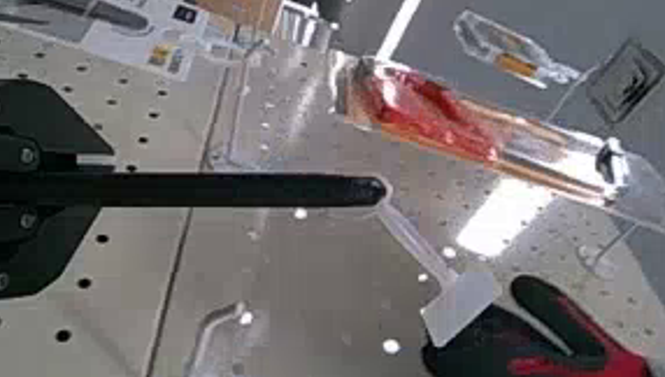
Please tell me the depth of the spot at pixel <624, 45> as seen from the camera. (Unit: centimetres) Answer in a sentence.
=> In this image, the depth of the spot at pixel <624, 45> is roughly 181 centimetres.
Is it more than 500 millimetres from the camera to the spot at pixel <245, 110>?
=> No
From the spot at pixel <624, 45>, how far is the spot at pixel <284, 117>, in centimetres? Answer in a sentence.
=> The estimated distance from the spot at pixel <284, 117> to the spot at pixel <624, 45> is 183 centimetres.
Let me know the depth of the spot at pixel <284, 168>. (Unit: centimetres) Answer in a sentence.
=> From the lens, the spot at pixel <284, 168> is about 36 centimetres away.
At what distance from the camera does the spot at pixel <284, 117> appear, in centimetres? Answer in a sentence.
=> From the viewpoint of this photo, the spot at pixel <284, 117> is 41 centimetres away.
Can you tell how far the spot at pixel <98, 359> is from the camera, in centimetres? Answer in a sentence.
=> The distance from the camera to the spot at pixel <98, 359> is 22 centimetres.
